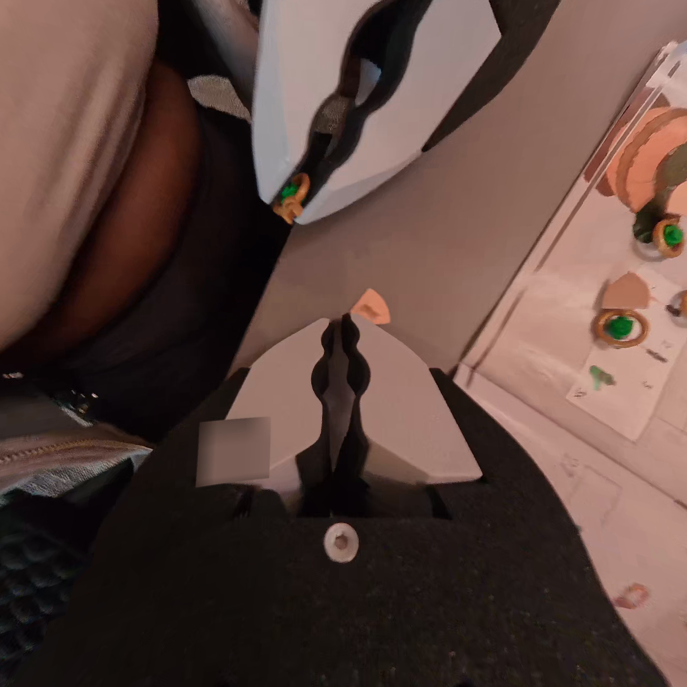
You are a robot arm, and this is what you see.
what depth is the open instruction booklet seen at (557, 371) at
Roughly is fine. Roughly 14 cm
Point (414, 467) is less than 20 cm from camera, true? Yes
what depth is point (634, 495) at
Roughly is fine. Roughly 13 cm
